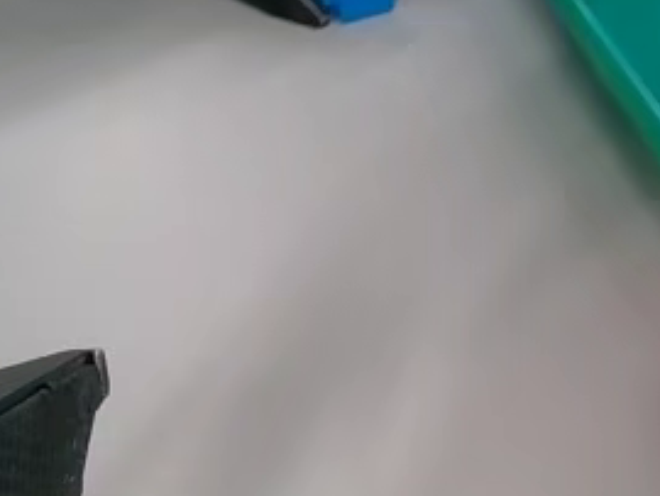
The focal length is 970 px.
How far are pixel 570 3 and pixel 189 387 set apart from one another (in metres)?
0.136

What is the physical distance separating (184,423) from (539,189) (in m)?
0.107

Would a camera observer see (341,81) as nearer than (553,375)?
No

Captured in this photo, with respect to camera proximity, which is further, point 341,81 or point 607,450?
point 341,81

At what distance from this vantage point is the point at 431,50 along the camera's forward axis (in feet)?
0.949

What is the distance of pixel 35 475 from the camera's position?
0.271 ft

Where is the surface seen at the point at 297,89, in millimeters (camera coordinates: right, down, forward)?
(-9, -44, 273)

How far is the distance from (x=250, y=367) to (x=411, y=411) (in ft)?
0.113

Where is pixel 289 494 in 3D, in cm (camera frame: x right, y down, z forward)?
(-0.7, 4.5, 17.6)

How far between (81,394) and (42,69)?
0.660ft

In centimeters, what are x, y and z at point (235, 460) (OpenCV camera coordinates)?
(-1.8, 4.0, 18.2)

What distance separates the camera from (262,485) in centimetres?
17.7

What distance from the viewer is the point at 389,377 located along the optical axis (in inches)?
7.74

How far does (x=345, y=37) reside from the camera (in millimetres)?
294

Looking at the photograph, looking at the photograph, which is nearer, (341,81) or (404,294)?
(404,294)

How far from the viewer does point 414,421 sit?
0.188 meters

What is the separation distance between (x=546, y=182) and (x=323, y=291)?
2.67 inches

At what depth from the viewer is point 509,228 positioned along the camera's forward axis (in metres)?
0.229

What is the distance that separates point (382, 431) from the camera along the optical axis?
0.611ft

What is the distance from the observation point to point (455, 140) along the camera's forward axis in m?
0.256
